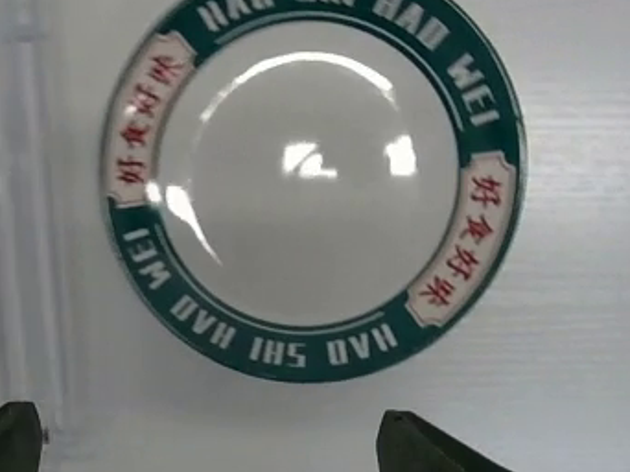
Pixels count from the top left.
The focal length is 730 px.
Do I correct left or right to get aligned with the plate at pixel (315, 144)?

right

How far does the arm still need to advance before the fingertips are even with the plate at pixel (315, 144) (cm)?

18.6

